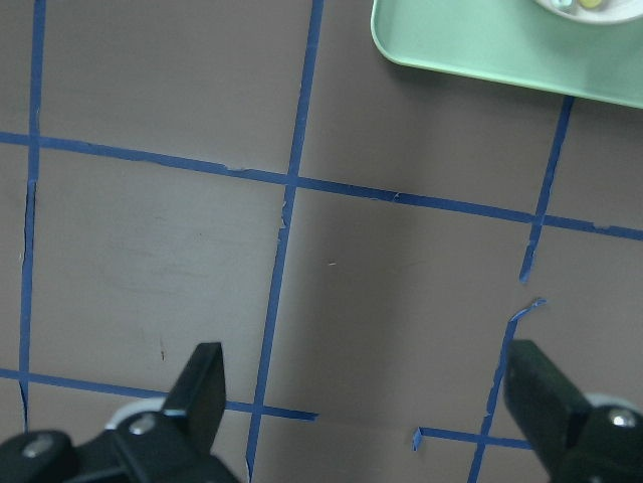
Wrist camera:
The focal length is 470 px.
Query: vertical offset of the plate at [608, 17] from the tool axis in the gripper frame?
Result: Up by 17.3 cm.
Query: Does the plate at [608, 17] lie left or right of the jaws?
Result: Right.
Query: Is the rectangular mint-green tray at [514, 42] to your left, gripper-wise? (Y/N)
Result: N.
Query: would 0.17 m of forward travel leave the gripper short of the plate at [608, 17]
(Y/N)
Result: Y.
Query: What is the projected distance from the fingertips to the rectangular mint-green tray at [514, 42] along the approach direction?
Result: 29.5 cm.
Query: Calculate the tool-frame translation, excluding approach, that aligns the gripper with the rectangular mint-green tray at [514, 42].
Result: Right by 14.5 cm; up by 15.5 cm.
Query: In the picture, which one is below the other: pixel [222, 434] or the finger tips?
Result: Pixel [222, 434].
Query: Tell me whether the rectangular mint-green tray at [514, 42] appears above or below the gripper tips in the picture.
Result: Above.
